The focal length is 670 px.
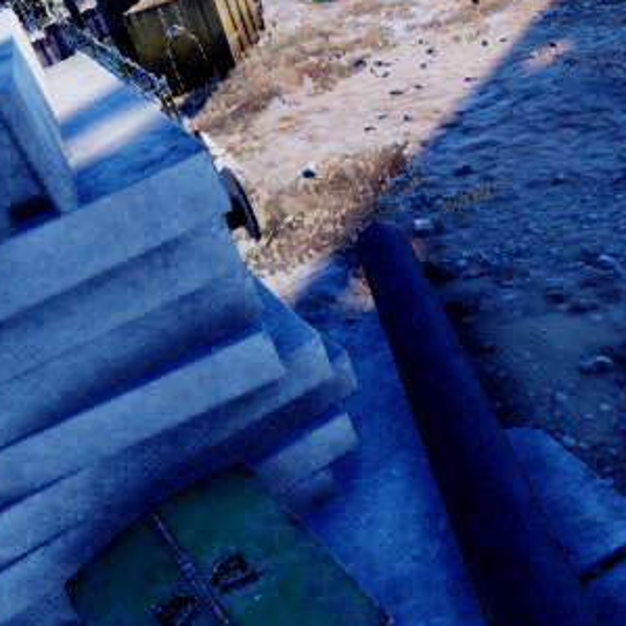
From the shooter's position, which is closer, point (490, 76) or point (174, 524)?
point (174, 524)

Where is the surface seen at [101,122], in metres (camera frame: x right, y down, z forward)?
(-1.21, -1.07, 3.95)

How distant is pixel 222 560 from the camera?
117 inches

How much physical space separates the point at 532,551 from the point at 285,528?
1.17 metres

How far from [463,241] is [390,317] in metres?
1.74

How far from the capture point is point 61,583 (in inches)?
141

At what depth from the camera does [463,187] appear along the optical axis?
7318 mm

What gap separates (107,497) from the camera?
3520mm

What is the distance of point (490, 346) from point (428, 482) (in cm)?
132

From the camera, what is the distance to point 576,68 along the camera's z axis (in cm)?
890

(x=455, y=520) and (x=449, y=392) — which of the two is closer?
(x=455, y=520)

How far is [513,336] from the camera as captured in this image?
5031 mm

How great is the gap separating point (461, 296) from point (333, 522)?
2407 mm

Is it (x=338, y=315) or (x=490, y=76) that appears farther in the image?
(x=490, y=76)

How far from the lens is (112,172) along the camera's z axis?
10.2ft

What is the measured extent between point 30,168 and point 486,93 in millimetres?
7832

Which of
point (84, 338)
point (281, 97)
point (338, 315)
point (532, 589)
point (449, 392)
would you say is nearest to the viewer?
point (532, 589)

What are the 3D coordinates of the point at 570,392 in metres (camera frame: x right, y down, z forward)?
(1.72, 0.55, 4.43)

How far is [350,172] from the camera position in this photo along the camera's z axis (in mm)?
8150

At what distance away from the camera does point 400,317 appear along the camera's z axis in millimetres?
4931

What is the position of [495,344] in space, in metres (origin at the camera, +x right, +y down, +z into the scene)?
(1.37, 0.26, 5.01)

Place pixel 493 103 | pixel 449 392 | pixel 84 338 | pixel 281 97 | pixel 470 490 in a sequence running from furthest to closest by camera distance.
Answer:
pixel 281 97 > pixel 493 103 > pixel 449 392 > pixel 470 490 > pixel 84 338

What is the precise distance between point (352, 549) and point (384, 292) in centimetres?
214
